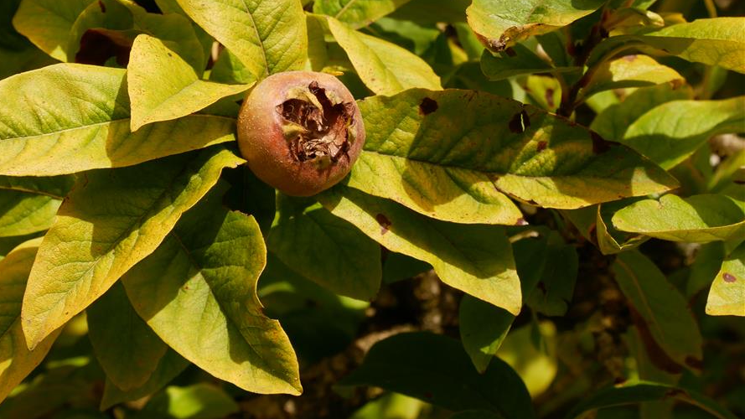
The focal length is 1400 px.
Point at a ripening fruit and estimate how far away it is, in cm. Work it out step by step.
Pixel: (301, 131)
Endpoints: (249, 94), (349, 168)
Span in the image = √((349 − 249)² + (168 − 94)²) = 124 px
Actual span ≈ 3.5 cm
Depth = focal length × actual span ÷ span in the image = 1400 × 3.5 ÷ 124 = 39.5 cm
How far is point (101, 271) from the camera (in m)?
0.384
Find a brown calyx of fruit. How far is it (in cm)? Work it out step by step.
Pixel: (317, 125)
Endpoints: (301, 87), (333, 163)
Span in the image = √((333 − 301)² + (163 − 87)²) = 82 px
Actual span ≈ 2.3 cm
Depth = focal length × actual span ÷ span in the image = 1400 × 2.3 ÷ 82 = 39.3 cm
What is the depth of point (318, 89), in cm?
39.7
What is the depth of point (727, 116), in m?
0.479
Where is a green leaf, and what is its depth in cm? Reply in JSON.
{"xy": [54, 127], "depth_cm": 39.1}
